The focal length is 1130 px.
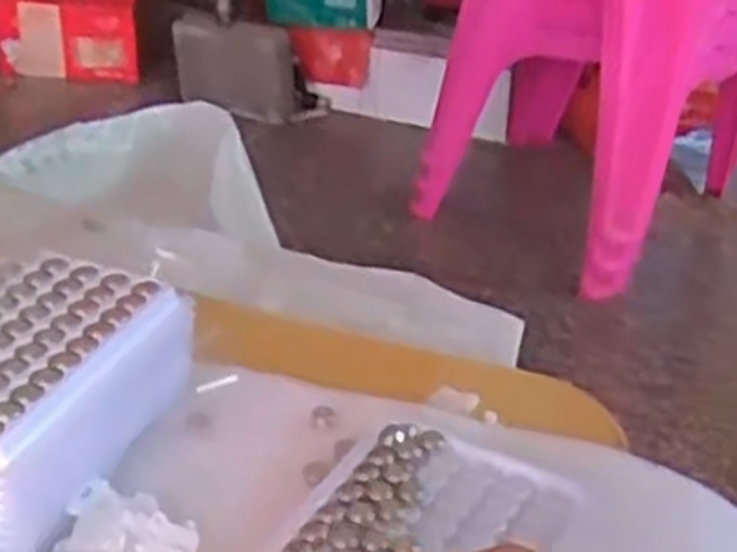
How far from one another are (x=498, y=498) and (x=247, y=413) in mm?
118

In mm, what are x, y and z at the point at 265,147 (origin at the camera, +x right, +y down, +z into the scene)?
(-224, -278, 2447)

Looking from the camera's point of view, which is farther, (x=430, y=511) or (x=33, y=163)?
(x=33, y=163)

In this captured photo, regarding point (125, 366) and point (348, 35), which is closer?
point (125, 366)

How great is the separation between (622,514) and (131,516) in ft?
0.617

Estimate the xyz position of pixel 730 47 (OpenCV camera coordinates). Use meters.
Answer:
(0.596, -0.375, 1.890)

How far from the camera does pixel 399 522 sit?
1.386ft

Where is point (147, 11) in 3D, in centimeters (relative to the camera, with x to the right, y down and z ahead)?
(-54.6, -65.1, 279.5)

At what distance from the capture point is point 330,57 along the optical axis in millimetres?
2723

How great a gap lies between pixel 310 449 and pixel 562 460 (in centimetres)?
10.4

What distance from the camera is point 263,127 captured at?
246.9cm

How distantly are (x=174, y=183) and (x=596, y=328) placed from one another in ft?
3.670

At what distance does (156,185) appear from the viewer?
0.880m

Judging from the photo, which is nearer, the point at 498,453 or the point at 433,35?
the point at 498,453

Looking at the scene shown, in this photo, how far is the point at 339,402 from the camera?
19.47 inches

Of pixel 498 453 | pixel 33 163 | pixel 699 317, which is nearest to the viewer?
pixel 498 453

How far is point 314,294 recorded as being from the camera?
69.1 cm

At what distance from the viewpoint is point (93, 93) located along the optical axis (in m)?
2.823

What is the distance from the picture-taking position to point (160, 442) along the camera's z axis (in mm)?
459

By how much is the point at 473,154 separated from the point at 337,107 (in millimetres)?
442

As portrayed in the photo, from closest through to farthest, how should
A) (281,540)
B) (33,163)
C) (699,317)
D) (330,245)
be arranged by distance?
(281,540)
(33,163)
(699,317)
(330,245)

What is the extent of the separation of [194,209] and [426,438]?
46.7cm

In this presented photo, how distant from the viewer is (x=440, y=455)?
45.7 cm
